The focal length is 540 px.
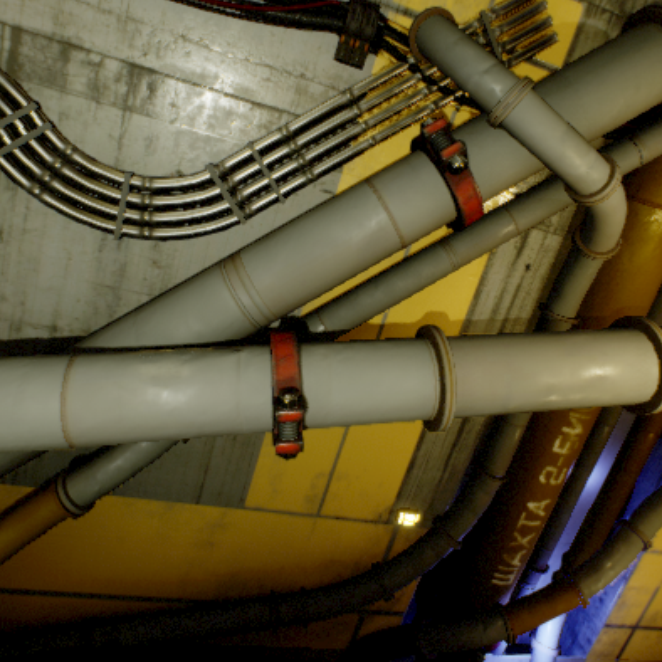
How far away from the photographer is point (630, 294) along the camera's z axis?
416cm

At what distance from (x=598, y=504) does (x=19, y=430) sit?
5.33 m

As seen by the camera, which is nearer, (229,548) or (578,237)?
(578,237)

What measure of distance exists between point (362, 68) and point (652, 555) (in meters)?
5.81

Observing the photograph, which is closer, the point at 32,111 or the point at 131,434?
the point at 131,434

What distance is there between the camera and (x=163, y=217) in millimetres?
3567

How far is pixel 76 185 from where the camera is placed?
3.44 metres

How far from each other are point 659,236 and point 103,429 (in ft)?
13.3

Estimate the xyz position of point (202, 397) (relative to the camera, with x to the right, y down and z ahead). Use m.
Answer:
(-0.67, 0.33, 2.91)

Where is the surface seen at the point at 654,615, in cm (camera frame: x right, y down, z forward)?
(369, 320, 631)

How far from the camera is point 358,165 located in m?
3.68

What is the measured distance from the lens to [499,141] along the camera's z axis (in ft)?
9.97

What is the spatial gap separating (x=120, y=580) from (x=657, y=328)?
466 centimetres

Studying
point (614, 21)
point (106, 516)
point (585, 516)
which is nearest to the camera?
point (614, 21)

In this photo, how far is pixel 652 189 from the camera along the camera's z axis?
389 cm

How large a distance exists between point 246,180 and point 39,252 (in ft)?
4.77

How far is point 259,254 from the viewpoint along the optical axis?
3.22m

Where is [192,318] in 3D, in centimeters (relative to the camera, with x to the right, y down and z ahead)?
(-81, -9, 322)

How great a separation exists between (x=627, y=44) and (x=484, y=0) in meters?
0.96

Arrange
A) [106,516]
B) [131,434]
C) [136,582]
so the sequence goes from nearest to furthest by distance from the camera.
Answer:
[131,434]
[106,516]
[136,582]

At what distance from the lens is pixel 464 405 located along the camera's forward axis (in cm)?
317

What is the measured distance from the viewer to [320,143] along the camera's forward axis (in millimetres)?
3535

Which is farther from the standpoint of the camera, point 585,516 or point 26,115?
point 585,516
